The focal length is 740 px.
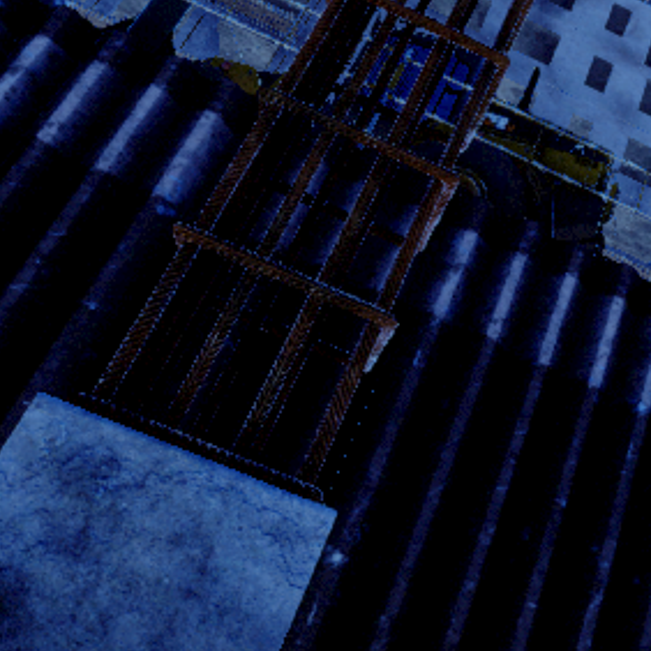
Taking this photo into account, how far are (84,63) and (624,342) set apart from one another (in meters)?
5.38

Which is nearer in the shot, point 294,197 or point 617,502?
point 294,197

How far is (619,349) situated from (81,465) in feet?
19.1

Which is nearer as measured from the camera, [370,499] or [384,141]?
[384,141]

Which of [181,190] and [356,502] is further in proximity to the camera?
[181,190]

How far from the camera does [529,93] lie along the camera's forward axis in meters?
11.0

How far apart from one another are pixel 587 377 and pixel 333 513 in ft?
17.2

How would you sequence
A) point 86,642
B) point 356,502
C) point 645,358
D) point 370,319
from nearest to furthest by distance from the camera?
point 86,642
point 370,319
point 356,502
point 645,358

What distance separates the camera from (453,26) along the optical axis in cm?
192

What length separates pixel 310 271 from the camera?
6401 millimetres

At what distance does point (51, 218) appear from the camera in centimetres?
636

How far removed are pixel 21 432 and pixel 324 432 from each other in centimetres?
55

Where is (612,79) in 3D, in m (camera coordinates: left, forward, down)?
(-14.85, 34.93, -12.74)

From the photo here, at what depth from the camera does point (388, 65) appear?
2.37 meters

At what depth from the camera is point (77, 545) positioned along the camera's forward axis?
150 centimetres

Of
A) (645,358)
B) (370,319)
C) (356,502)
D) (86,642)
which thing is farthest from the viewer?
(645,358)

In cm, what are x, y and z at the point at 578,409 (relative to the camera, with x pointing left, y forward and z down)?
(-220, 616, 72)

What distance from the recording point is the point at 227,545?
1.51 meters

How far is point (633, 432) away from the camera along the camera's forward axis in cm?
612

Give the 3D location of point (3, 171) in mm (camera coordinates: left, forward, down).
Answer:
(2443, 6442, -1267)

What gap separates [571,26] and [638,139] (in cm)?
715

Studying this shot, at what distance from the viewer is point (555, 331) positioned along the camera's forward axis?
631 cm

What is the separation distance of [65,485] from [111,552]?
0.15 metres
